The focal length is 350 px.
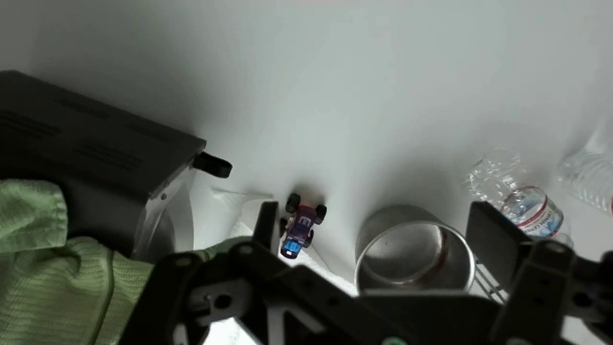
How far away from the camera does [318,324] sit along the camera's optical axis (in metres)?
0.08

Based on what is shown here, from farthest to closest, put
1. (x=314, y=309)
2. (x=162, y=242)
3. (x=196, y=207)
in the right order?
(x=196, y=207) → (x=162, y=242) → (x=314, y=309)

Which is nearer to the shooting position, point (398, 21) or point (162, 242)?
point (162, 242)

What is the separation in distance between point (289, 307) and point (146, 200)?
221 mm

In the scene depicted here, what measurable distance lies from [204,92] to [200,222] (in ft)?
0.59

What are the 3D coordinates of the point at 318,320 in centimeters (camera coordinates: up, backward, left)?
(-3.3, -7.9, -0.2)

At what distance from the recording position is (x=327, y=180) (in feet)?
1.58

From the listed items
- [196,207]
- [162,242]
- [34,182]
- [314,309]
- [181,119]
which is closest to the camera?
[314,309]

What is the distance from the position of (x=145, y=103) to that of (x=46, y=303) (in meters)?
0.26

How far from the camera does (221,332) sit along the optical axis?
540 mm

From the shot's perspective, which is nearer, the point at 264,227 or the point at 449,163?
the point at 264,227

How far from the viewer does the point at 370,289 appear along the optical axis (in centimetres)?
49.3

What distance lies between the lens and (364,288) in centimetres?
47.4

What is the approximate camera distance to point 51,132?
0.984 feet

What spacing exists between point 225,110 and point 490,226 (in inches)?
14.43

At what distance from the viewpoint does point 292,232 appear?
458 mm

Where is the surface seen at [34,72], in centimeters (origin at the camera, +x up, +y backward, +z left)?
(12.3, -42.6, 33.1)

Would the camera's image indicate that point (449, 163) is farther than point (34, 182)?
Yes

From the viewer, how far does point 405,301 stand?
9.4cm

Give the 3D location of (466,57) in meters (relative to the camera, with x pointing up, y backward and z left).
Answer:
(0.140, -0.425, -0.192)

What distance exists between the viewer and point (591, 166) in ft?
1.41

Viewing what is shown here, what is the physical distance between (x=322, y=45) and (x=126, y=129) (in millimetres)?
238

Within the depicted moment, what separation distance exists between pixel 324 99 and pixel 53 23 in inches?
12.93
